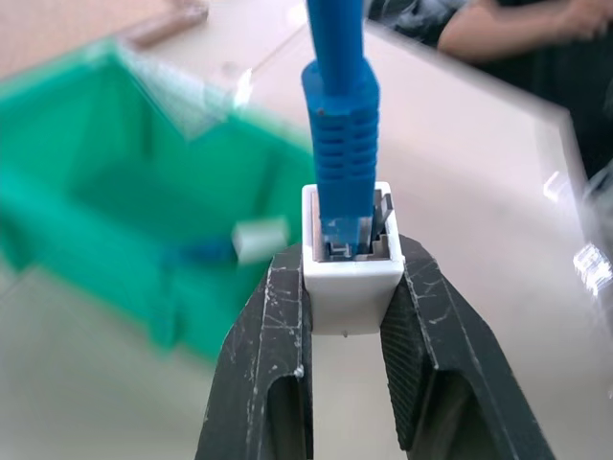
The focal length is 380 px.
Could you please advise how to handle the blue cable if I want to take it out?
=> Grip its plug body and pull gently.
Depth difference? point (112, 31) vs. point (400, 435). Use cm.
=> Point (112, 31) is farther by 29.1 cm.
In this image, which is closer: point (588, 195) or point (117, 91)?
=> Looks like point (117, 91).
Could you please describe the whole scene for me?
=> A dark two-fingered gripper holds a small white rectangular connector piece with a blue cable end in its top. Behind it, out of focus, a green bin with a blue and white item inside sits on a pale, shiny surface. Part of a person's arm is visible at the upper right.
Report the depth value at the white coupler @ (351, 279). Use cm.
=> Depth: 7.1 cm.
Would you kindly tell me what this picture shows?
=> It shows a close-up of a gripper working with a cable and a connector above a light-coloured tabletop, with an open container in the blurred background.
